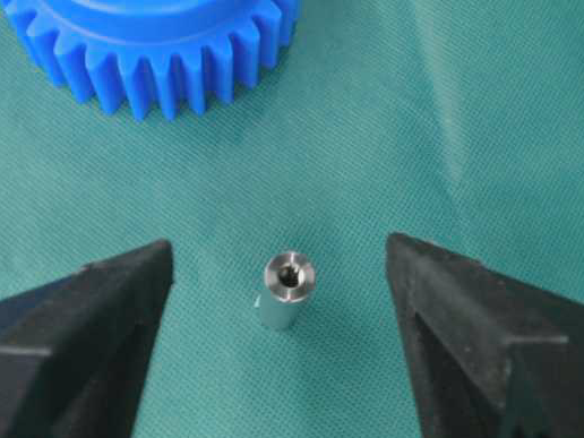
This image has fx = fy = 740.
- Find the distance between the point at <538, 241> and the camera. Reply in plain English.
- Around 213 mm.
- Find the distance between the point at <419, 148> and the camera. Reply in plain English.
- Around 221 mm.
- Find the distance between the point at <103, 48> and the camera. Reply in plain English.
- Around 184 mm.
